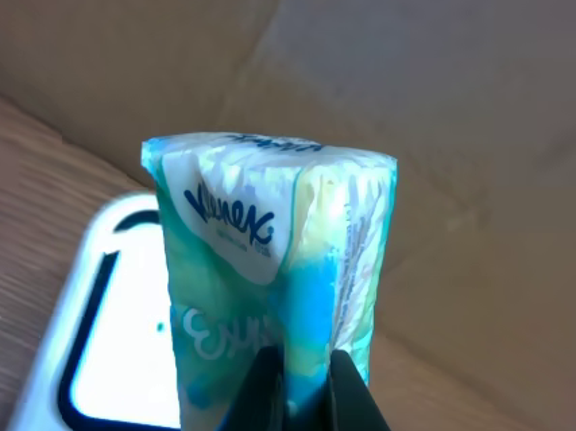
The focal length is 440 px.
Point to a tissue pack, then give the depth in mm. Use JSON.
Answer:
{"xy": [274, 268], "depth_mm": 76}

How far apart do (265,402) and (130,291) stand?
0.112 metres

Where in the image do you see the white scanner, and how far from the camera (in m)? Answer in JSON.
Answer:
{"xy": [93, 336], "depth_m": 0.158}

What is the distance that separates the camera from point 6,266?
0.227 m

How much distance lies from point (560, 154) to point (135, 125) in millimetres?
231

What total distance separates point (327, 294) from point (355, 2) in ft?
0.510

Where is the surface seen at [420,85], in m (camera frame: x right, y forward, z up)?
(0.061, 0.198, 0.060)

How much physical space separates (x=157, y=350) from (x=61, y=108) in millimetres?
180

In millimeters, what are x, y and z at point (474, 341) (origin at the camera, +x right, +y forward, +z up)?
(130, 297, -88)

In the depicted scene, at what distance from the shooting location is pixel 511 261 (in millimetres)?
244

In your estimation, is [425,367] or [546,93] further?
[425,367]

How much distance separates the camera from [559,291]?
24.6 cm

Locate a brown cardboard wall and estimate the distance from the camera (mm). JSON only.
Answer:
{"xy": [497, 121], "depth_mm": 197}

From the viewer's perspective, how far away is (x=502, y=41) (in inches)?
6.91

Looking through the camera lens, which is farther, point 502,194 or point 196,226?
point 502,194

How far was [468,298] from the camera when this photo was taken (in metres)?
0.273

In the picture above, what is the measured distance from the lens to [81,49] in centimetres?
24.5

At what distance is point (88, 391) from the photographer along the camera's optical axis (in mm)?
154

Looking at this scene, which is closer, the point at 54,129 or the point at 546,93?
the point at 546,93

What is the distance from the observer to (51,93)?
267mm
